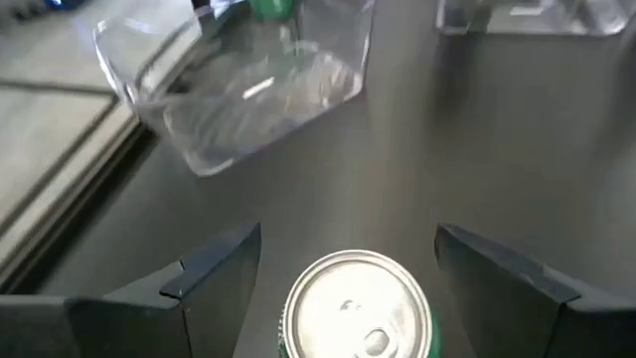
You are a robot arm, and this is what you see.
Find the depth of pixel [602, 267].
236 mm
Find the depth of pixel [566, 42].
394 mm
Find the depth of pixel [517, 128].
324 mm
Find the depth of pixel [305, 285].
130 mm
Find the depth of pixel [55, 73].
2179 mm
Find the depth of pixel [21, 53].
2399 mm
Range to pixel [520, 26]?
415 mm
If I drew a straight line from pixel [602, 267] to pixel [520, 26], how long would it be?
325 mm
